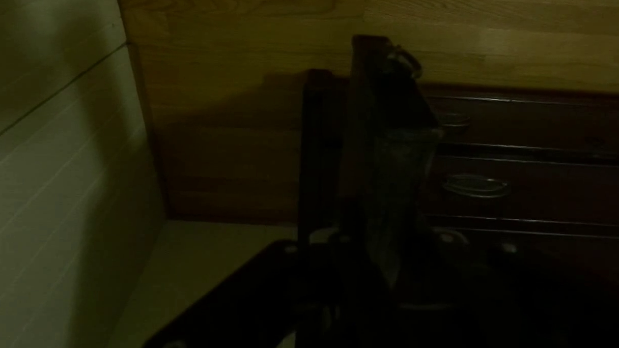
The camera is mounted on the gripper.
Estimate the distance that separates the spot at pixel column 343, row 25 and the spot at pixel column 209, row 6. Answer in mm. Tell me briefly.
The distance is about 299 mm.
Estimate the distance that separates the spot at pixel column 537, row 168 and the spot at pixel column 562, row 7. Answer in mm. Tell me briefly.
The distance is about 439 mm.
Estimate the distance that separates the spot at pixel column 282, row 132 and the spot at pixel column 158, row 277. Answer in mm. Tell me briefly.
The distance is about 530 mm.
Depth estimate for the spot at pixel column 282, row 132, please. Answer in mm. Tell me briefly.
The depth is 1012 mm.
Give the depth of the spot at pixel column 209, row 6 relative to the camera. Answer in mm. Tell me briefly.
Depth: 827 mm.
